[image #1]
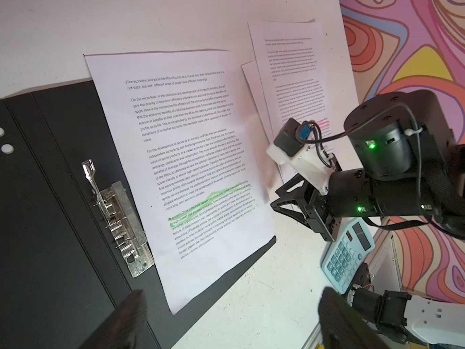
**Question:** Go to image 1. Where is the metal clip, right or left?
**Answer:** Left

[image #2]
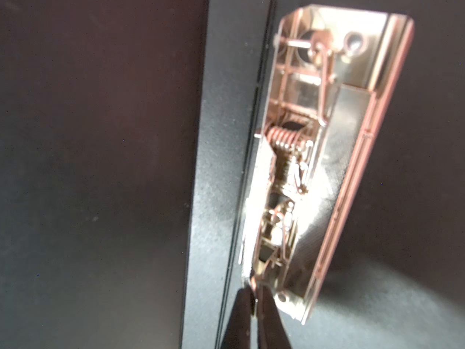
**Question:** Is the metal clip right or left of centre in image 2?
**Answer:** Right

